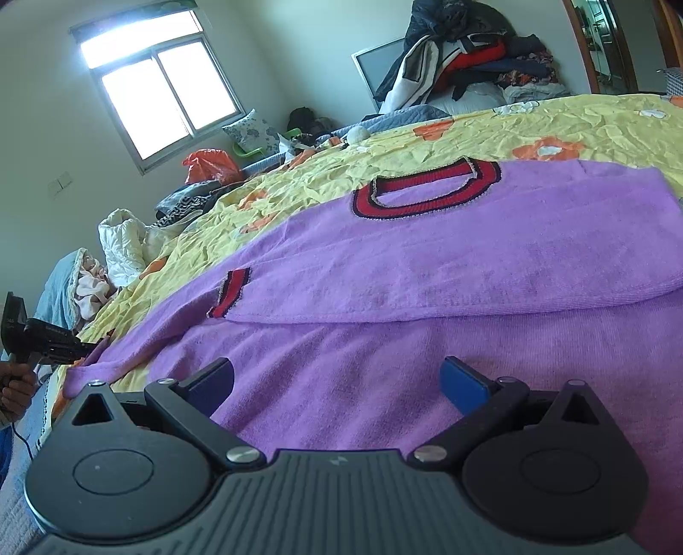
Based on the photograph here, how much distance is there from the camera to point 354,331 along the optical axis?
200 mm

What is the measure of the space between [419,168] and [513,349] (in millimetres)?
329

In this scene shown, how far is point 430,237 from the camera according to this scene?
0.247m

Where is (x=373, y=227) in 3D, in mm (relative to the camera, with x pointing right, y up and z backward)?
(34, 57, -306)

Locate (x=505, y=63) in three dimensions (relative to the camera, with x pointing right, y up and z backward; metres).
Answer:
(0.976, 1.297, -1.326)

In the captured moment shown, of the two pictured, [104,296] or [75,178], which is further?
[75,178]

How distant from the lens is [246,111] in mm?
2544

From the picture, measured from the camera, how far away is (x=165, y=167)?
208.9cm

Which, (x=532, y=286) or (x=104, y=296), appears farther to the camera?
(x=104, y=296)

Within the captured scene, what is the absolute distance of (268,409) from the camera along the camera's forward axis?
0.176 m

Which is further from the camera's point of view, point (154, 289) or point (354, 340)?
point (154, 289)

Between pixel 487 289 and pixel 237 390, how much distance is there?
0.171 metres

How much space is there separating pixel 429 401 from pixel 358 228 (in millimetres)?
214

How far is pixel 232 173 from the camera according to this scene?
149.5 centimetres

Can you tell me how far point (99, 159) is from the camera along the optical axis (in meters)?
1.680

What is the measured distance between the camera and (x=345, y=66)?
234.7 centimetres

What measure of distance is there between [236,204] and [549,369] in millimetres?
762
